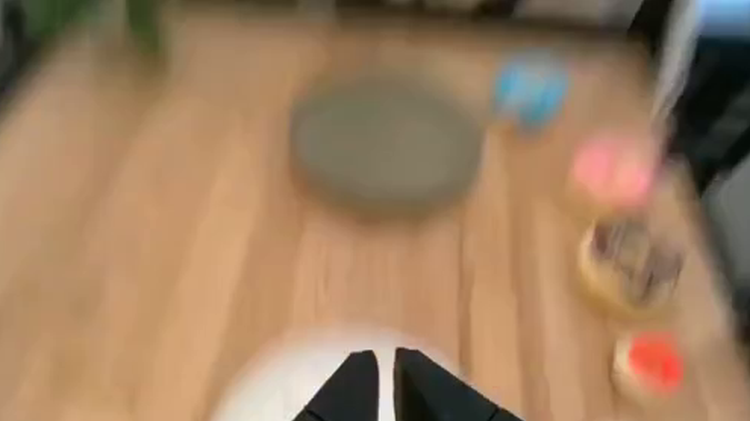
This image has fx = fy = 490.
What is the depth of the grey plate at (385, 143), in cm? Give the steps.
Actual span ≈ 18.9 cm
Edge pixels: (291, 143), (481, 143)
Span in pixels = 481 − 291 = 190 px
Distance = focal length × actual span ÷ span in pixels = 490 × 18.9 ÷ 190 = 48.7 cm
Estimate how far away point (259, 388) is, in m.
0.356
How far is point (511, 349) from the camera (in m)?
0.392
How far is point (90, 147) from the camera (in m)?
0.484
